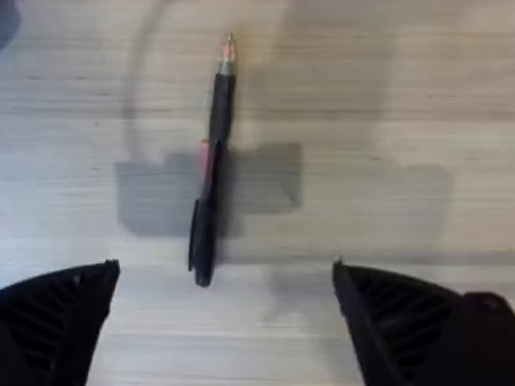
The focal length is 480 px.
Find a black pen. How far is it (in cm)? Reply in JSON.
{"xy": [216, 146], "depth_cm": 26.7}
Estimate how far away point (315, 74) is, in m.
0.26
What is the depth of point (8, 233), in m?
0.30
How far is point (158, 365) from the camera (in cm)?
33.5
